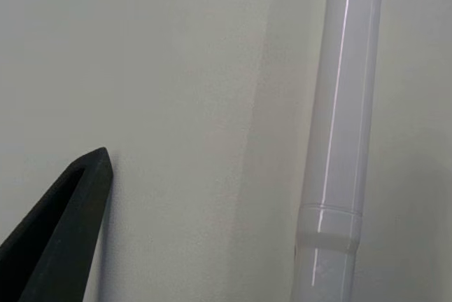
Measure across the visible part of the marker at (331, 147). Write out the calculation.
Actual span ≈ 1.7 cm
Endpoints: (308, 145), (367, 152)
Span in pixels = √((367 - 308)² + (152 - 145)²) = 59 px
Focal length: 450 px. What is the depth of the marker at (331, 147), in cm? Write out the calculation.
Distance from the camera = focal length × actual span / span in pixels = 450 × 1.7 / 59 = 13.0 cm
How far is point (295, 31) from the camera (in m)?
0.145
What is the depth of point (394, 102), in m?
0.137
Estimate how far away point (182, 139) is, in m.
0.135
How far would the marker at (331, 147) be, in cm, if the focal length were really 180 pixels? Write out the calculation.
Distance from the camera = focal length × actual span / span in pixels = 180 × 1.7 / 59 = 5.2 cm
